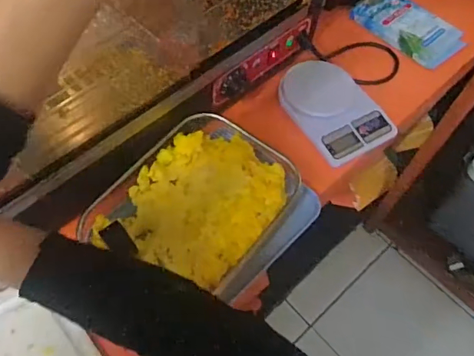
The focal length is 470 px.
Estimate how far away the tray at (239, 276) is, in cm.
67.6
